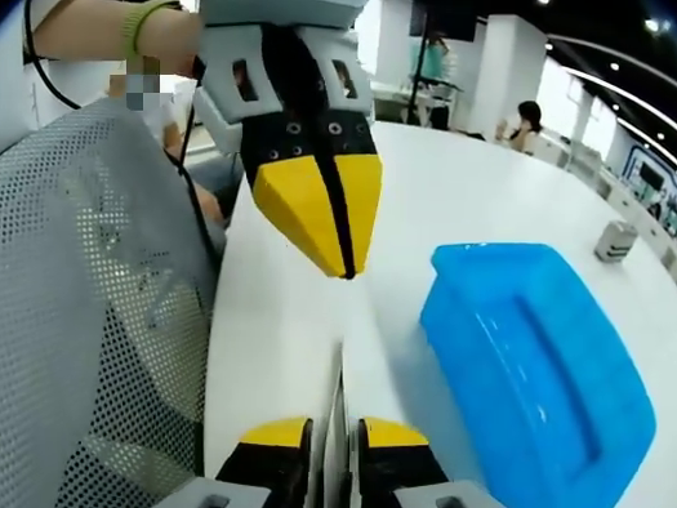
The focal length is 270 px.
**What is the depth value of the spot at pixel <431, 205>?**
0.291 m.

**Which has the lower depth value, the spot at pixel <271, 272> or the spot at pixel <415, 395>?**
The spot at pixel <415, 395>.

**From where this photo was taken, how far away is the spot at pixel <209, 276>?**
0.187 m.

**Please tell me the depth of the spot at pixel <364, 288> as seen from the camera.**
0.185 m.

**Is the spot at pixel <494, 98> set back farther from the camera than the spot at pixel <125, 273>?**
Yes.

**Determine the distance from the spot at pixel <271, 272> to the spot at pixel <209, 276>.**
0.049 m.

